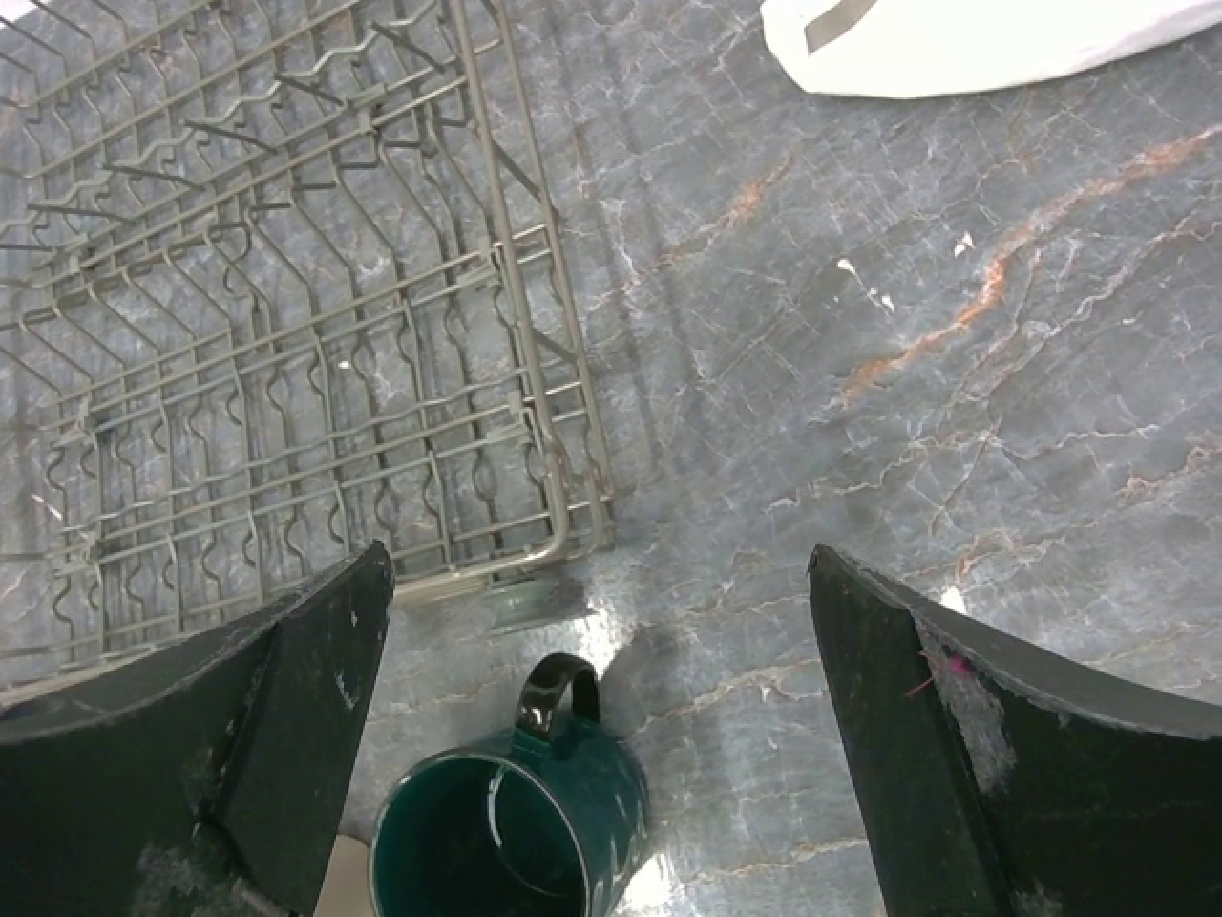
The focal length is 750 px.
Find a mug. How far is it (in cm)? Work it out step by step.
Position in the image: (520, 822)
Edges: (398, 785), (644, 785)
Apparent size = 644 - 398 = 246 px
Physical size ≈ 10.1 cm
Depth = focal length × physical size / apparent size = 750 × 10.1 / 246 = 30.8 cm
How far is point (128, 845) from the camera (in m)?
0.068
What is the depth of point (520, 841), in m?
0.323
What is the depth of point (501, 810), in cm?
32.6
